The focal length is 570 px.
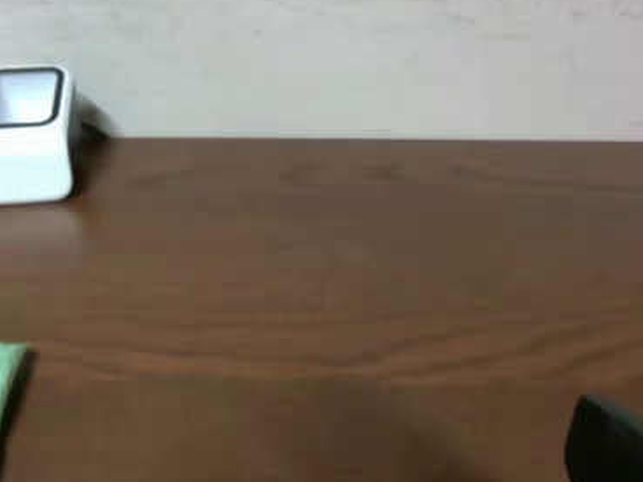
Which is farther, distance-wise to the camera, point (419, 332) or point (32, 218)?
point (32, 218)

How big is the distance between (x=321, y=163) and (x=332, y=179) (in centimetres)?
3.4

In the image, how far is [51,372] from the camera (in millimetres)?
315

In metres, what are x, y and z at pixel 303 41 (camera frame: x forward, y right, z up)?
(0.544, -0.018, 0.191)

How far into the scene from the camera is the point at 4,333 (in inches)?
13.36

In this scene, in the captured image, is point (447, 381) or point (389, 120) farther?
point (389, 120)

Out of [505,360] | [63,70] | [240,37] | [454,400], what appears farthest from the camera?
[240,37]

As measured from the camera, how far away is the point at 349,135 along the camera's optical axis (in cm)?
60.0

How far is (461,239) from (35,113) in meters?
0.368

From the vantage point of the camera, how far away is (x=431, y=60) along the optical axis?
56.2cm

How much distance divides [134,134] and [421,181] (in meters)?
0.301

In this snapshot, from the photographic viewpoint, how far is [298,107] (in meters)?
0.580

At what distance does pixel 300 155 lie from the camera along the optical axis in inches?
22.30

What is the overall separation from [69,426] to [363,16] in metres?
0.431

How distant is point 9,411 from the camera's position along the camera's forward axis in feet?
0.950

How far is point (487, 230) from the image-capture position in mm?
460

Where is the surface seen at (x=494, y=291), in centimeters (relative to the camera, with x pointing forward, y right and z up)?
(39.3, 11.6, -3.4)

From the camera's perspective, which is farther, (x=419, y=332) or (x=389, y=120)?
(x=389, y=120)

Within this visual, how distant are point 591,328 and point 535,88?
0.301 meters

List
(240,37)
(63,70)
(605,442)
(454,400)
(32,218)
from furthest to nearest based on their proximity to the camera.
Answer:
(240,37) > (63,70) > (32,218) > (454,400) > (605,442)

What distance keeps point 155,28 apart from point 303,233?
258 mm

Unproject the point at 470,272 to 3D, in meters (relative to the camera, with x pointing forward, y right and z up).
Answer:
(0.412, 0.104, -0.022)

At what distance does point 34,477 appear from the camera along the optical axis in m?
0.258
